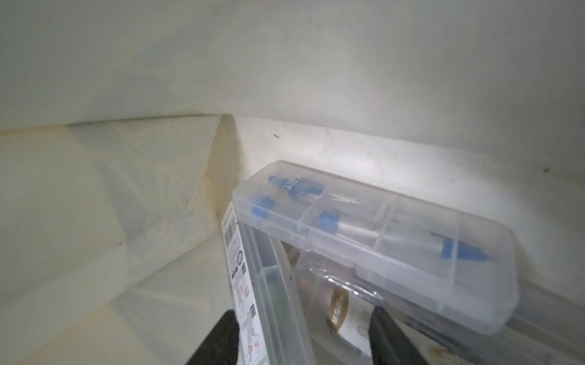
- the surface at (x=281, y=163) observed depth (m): 0.158
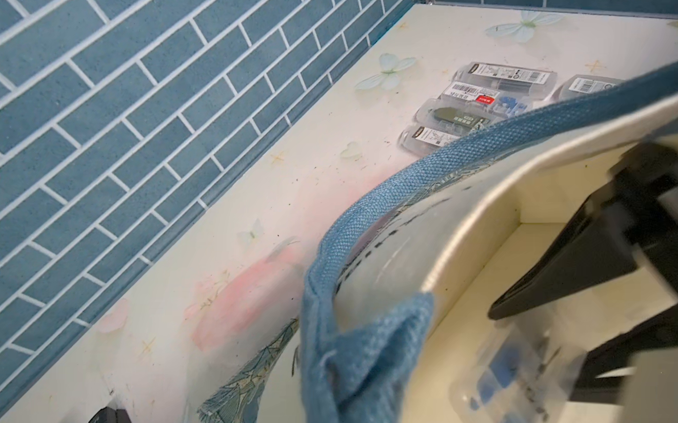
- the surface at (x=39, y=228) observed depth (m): 0.473
